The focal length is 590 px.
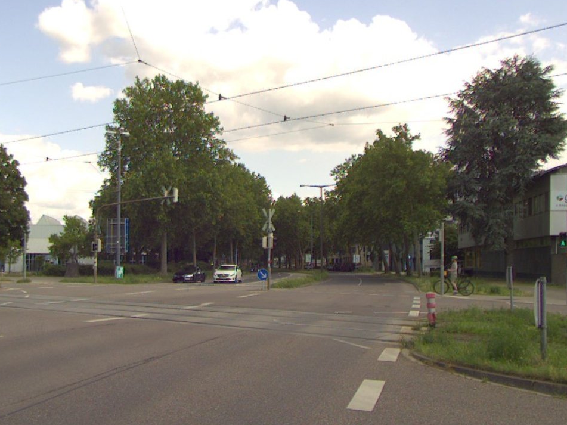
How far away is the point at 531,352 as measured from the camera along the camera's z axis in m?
7.89

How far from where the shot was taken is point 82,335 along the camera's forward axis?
9.73 m

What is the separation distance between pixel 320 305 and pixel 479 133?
36735 mm

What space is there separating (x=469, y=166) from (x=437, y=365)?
4615cm

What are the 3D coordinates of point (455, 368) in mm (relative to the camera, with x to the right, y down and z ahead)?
(2169, 1939, 7895)

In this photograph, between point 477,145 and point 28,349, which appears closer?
point 28,349

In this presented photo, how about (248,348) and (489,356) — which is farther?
(248,348)

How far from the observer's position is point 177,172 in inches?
1996

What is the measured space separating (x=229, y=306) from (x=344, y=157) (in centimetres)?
5960

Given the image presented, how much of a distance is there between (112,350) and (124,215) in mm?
48376

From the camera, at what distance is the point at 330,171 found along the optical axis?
7759cm

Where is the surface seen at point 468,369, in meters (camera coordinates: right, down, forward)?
(2.30, 1.92, 7.79)

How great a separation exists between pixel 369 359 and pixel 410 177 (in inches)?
1659

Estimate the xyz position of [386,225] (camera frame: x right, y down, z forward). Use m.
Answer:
(11.94, 1.61, 73.05)

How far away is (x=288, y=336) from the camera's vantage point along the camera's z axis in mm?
10622

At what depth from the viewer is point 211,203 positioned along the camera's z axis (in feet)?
180

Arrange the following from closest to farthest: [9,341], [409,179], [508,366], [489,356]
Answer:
[508,366], [489,356], [9,341], [409,179]

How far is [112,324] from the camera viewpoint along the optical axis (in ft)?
37.8

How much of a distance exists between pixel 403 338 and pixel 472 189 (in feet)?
143

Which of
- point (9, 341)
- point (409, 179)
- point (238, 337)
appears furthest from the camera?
point (409, 179)

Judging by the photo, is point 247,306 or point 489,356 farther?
point 247,306

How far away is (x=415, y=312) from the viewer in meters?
16.8

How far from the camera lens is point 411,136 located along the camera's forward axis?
170 ft
